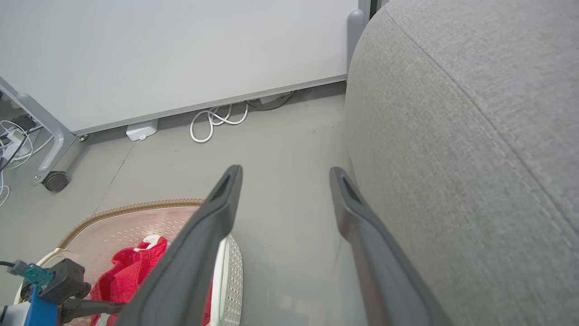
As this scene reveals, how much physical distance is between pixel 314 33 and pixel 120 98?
591 mm

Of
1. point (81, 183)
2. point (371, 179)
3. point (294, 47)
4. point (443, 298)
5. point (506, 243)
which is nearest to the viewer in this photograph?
point (506, 243)

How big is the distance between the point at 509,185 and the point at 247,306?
0.413 meters

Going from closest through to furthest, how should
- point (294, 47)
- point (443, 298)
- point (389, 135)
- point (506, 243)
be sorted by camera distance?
point (506, 243)
point (443, 298)
point (389, 135)
point (294, 47)

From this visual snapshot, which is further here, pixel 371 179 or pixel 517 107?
pixel 371 179

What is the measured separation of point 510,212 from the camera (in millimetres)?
104

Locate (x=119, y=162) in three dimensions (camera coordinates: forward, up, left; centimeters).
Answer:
(69.8, -0.4, 54.2)

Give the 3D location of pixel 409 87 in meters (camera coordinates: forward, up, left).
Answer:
(0.189, 0.064, -0.104)

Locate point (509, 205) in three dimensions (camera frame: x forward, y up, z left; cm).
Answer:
(10.5, -2.2, -11.0)

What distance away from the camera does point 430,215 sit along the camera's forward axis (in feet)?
0.491

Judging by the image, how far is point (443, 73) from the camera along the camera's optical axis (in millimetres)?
163

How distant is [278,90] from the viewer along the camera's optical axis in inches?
26.44

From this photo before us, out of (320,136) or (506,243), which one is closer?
(506,243)

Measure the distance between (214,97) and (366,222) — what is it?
68.7cm

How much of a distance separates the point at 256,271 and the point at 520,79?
44.1 cm

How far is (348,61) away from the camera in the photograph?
0.616 metres

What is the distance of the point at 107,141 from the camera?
78.3 centimetres

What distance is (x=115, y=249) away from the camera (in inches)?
15.79

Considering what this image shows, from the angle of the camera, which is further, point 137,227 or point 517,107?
point 137,227

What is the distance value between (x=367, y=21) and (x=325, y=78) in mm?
175

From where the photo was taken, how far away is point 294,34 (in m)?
0.553

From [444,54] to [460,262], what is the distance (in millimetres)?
152

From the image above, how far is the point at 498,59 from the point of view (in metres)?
0.139
